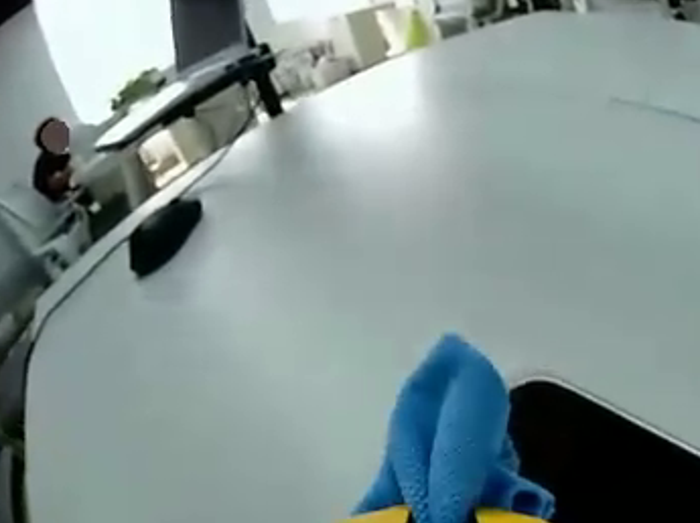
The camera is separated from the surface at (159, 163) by 3790 mm.
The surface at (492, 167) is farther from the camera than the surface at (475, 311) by 98 mm.
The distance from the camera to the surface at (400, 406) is 123 mm.
